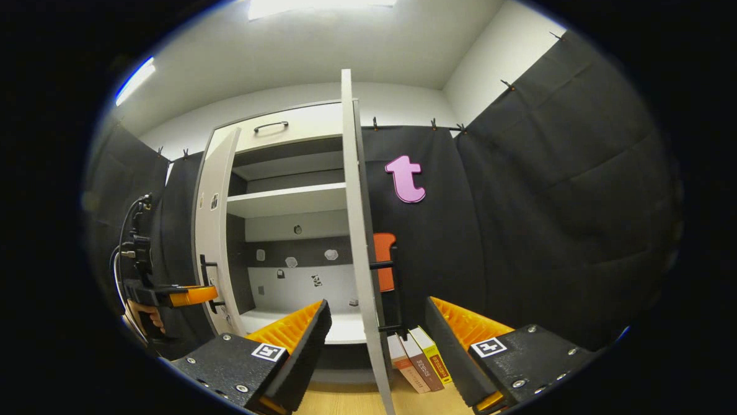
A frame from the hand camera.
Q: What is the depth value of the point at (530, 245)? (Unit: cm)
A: about 61.7 cm
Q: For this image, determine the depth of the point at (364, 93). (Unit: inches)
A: about 63.8 in
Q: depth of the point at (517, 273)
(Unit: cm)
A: about 66.9 cm
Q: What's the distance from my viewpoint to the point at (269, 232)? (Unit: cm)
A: about 74.5 cm
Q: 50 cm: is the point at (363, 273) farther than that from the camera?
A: no
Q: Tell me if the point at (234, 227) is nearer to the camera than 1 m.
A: yes
